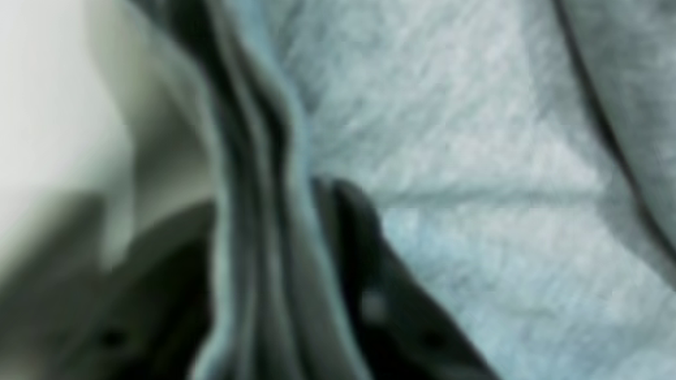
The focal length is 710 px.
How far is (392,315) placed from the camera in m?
0.089

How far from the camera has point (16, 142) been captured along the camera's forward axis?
10.1 centimetres

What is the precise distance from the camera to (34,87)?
10.0 cm

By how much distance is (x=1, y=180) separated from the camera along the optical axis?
101 millimetres

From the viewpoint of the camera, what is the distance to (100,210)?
0.112 meters

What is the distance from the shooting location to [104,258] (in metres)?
0.114
